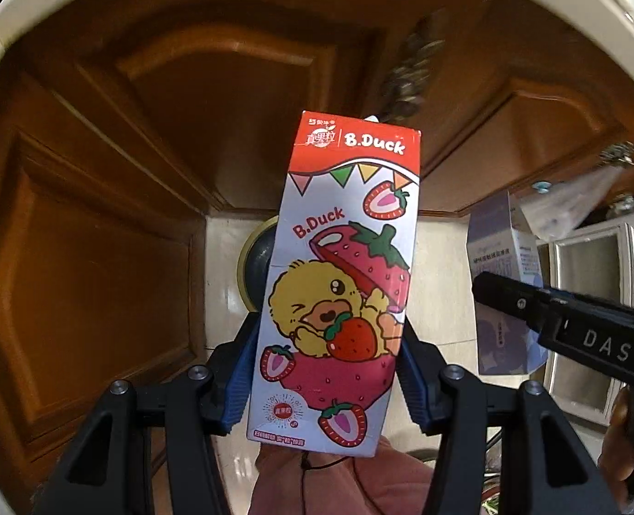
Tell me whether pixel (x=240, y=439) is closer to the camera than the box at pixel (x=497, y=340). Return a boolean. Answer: False
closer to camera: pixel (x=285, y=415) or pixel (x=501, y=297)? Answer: Pixel (x=285, y=415)
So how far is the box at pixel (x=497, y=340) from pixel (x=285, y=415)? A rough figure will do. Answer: 6 inches
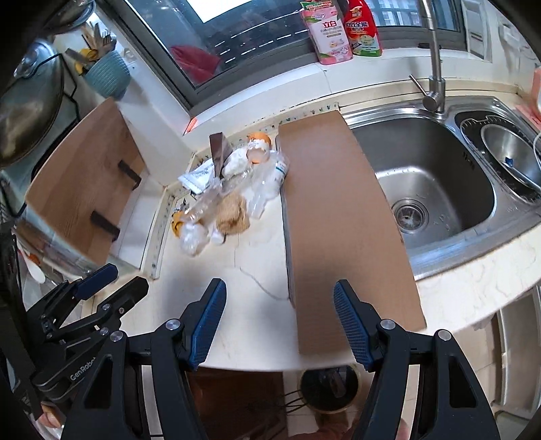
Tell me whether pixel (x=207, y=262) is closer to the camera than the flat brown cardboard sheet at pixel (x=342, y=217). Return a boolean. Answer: False
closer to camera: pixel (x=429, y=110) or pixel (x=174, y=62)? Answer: Pixel (x=429, y=110)
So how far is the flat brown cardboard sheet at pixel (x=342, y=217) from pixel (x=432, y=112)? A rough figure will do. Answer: 17 inches
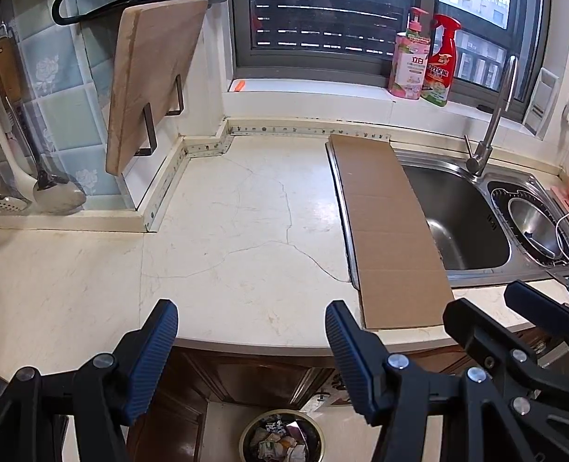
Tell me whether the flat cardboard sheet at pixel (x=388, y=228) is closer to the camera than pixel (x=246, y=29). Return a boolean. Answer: True
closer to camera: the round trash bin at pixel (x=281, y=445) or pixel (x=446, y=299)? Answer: Pixel (x=446, y=299)
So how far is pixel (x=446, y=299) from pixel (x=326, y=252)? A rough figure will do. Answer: 8 inches
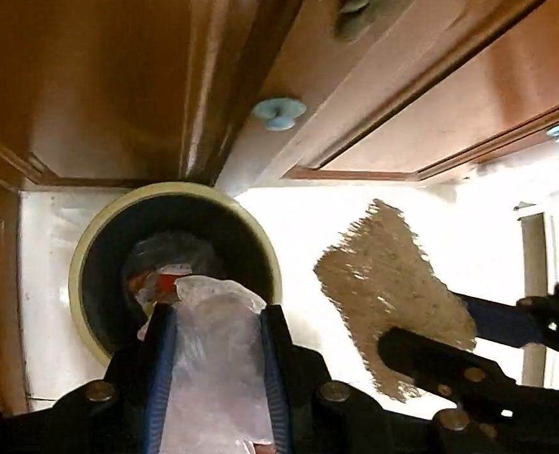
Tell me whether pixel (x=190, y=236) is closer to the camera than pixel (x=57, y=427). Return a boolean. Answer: False
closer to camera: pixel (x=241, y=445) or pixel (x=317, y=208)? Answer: Pixel (x=241, y=445)
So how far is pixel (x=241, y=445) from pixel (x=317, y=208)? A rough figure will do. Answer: 24 inches
